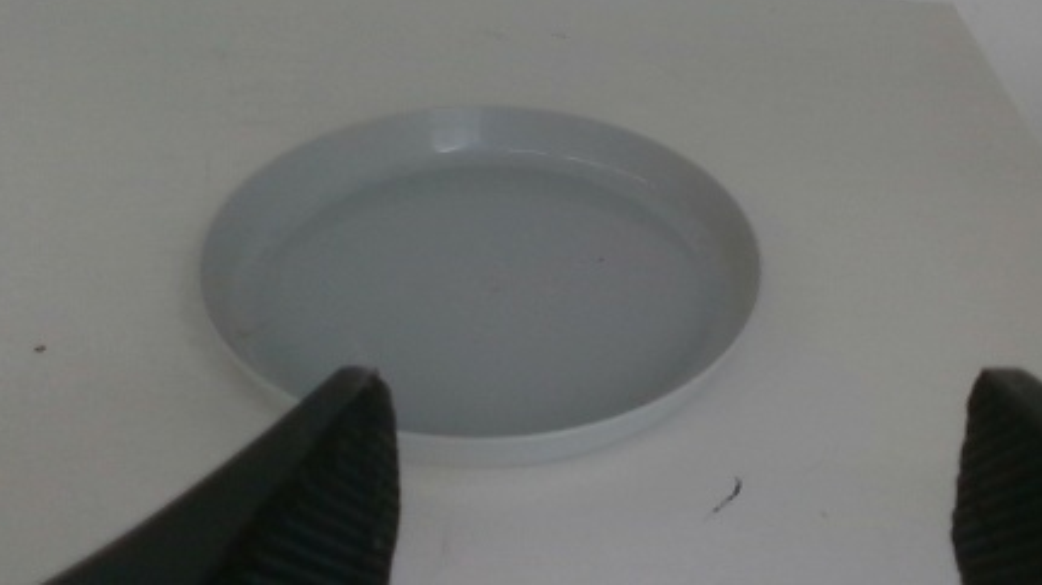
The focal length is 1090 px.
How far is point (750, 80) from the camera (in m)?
0.55
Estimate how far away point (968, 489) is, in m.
0.12
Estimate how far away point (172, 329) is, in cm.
35.7
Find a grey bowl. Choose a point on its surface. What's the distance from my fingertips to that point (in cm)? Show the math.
Where the fingertips would meet: pixel (689, 439), depth ≈ 11.9 cm
Grey bowl: pixel (482, 271), depth ≈ 39.4 cm
Ahead = object depth − fingertip depth = 39.4 − 11.9 = 27.5 cm
Right of the fingertips ≈ -5.9 cm
Down from the fingertips ≈ 1.3 cm
Total distance = √(ahead² + right² + down²) = √(27.5² + (-5.9)² + 1.3²) = 28.2 cm
